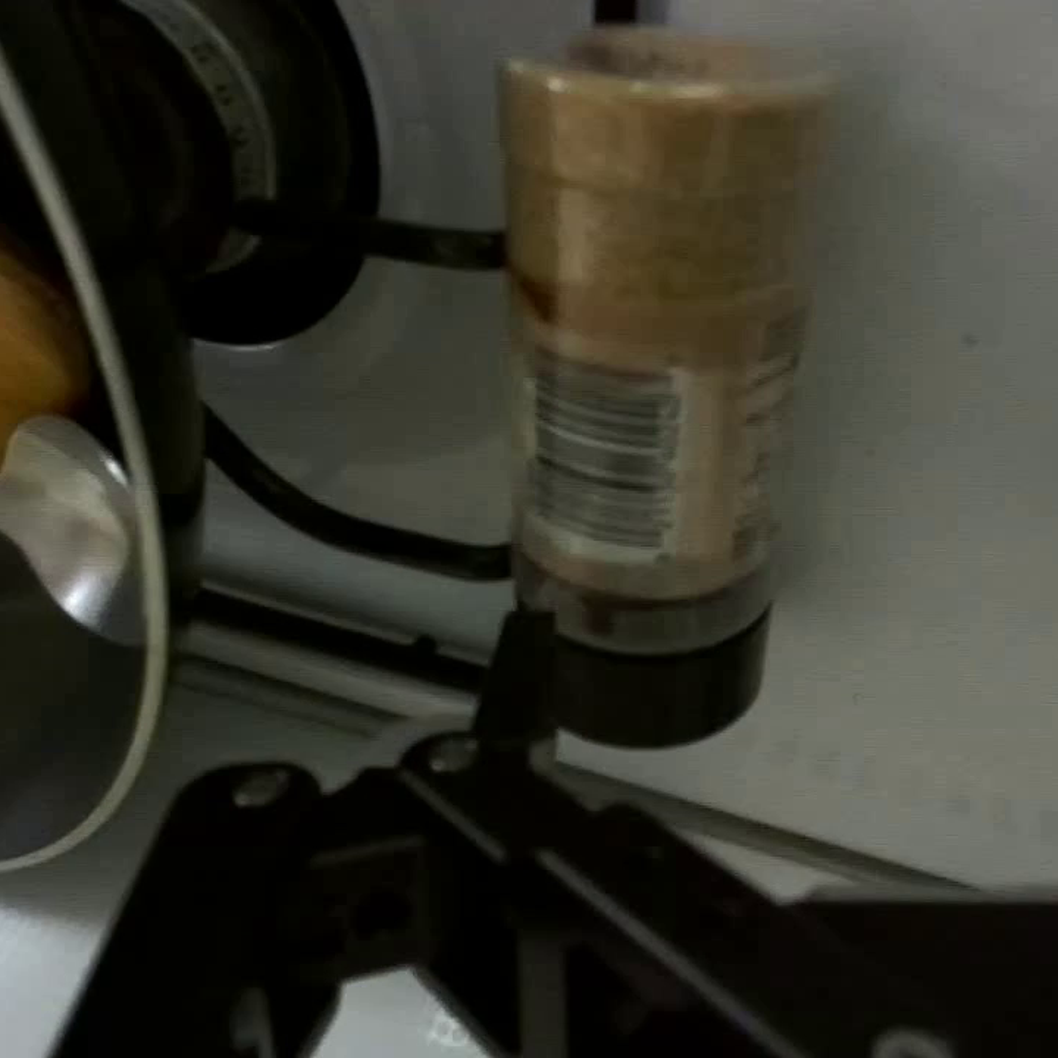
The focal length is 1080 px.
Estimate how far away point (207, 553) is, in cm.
27.9
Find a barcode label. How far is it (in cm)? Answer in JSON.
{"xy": [606, 413], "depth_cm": 15.7}
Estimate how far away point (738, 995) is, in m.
0.075
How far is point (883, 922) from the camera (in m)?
0.093
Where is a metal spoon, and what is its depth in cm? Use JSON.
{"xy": [58, 497], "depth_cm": 19.0}
